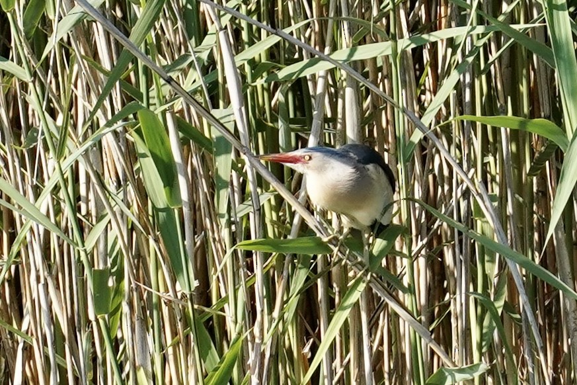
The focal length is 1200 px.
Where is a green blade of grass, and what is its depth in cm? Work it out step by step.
Position in the image: (524, 126)
Edge pixels: (455, 118), (566, 136)
Size in the image = √((566 − 455)² + (136 − 118)²) = 112 px
Actual size ≈ 12.2 cm
Distance from the camera = focal length × actual size / size in the image = 1200 × 12.2 / 112 = 130.7 cm
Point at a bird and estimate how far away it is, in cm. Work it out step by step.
Position in the image: (346, 182)
Edge pixels: (261, 155), (392, 207)
Size in the image = √((392 − 261)² + (207 − 155)²) = 141 px
Actual size ≈ 18.2 cm
Distance from the camera = focal length × actual size / size in the image = 1200 × 18.2 / 141 = 154.9 cm
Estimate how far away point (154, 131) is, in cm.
132.8
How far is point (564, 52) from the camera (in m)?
1.277
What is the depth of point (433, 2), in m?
1.705
